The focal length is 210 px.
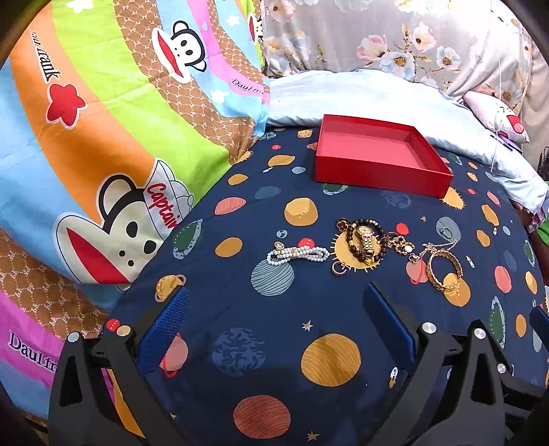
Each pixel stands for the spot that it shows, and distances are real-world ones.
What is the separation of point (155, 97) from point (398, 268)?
1.556 ft

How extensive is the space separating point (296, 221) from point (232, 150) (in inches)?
9.13

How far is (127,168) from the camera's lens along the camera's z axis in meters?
0.224

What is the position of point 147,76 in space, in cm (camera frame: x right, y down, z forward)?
(-24.9, -28.5, 28.0)

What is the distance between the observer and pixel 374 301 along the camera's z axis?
0.094 m

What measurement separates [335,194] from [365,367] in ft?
0.794

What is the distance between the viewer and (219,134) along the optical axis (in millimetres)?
413

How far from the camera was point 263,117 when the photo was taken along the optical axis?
50.4 cm

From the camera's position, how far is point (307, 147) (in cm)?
43.7

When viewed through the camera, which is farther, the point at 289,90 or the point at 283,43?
the point at 283,43

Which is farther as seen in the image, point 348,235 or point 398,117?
point 398,117

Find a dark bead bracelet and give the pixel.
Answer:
(350, 237)

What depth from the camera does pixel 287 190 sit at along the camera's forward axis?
0.331 m

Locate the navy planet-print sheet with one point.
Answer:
(261, 343)

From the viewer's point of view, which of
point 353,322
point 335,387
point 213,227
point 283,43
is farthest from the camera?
point 283,43

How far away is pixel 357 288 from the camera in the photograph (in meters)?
0.206

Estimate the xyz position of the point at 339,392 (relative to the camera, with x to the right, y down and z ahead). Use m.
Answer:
(0.056, 0.148, 0.133)

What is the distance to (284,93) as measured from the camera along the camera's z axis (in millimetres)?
665

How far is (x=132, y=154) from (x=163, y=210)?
0.097m
